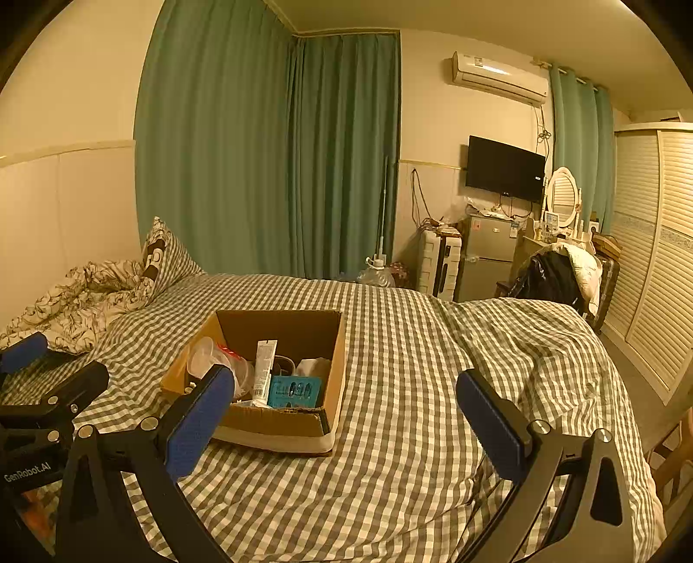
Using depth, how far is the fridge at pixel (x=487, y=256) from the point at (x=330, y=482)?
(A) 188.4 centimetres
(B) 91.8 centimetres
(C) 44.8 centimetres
A

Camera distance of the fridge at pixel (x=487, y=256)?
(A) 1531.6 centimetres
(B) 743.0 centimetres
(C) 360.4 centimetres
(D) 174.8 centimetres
D

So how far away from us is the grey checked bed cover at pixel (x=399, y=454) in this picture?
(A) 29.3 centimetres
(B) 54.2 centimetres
A

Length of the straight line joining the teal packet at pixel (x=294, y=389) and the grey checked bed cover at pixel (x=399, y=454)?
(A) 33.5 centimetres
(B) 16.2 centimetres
B

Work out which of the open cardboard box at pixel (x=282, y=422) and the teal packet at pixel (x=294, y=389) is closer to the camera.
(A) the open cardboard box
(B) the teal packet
A

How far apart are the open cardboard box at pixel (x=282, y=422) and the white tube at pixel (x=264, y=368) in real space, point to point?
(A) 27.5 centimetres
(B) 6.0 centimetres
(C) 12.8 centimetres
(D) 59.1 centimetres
C

